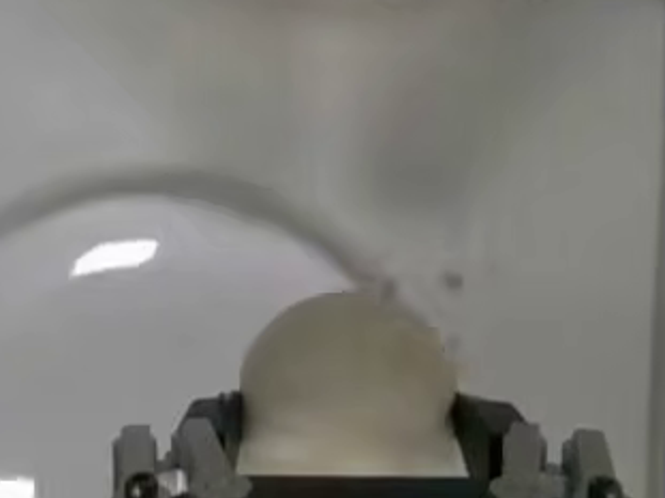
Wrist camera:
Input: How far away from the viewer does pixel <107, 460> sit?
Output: 38.0 cm
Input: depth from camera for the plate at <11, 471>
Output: 36.9 cm
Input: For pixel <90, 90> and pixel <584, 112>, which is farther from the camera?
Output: pixel <584, 112>
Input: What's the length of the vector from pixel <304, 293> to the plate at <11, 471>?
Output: 18.5 cm
